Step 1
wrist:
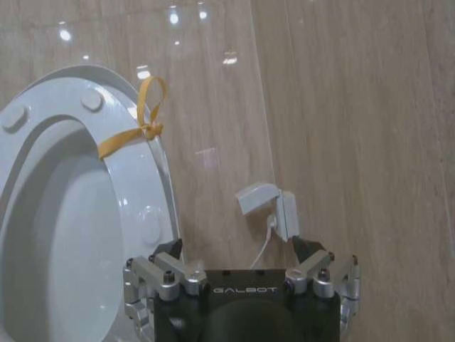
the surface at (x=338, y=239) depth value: 45 cm
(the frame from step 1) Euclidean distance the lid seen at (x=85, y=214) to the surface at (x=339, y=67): 51 cm
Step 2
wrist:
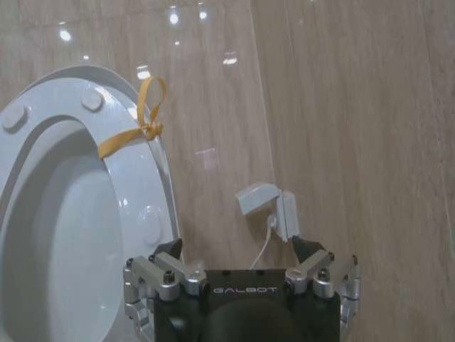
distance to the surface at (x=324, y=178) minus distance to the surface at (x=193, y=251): -18 cm
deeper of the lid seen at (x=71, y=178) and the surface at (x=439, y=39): The lid seen at (x=71, y=178)
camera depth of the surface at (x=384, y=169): 32 cm
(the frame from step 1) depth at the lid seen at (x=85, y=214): 44 cm
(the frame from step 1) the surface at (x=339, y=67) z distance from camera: 38 cm
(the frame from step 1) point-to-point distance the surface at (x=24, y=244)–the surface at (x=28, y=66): 48 cm
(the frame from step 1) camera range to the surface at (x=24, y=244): 40 cm
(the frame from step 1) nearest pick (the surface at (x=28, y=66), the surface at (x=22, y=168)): The surface at (x=22, y=168)
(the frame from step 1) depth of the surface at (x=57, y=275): 42 cm
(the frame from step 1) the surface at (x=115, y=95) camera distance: 42 cm
